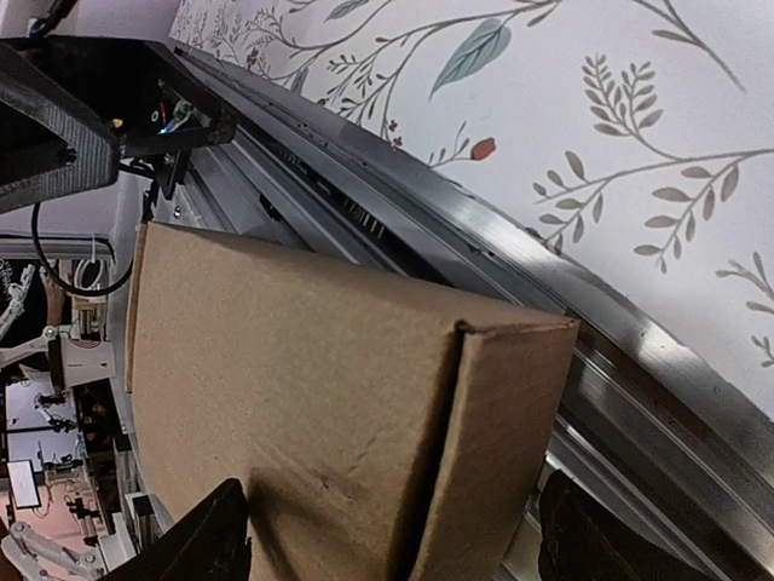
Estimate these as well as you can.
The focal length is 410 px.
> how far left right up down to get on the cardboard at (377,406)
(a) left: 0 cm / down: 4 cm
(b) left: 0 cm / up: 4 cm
b
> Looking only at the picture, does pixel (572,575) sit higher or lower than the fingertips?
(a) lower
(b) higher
a
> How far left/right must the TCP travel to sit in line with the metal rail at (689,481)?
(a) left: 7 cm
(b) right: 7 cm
b
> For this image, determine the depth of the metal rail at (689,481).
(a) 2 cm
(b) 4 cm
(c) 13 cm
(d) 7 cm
d
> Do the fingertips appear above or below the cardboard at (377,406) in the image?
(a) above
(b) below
b
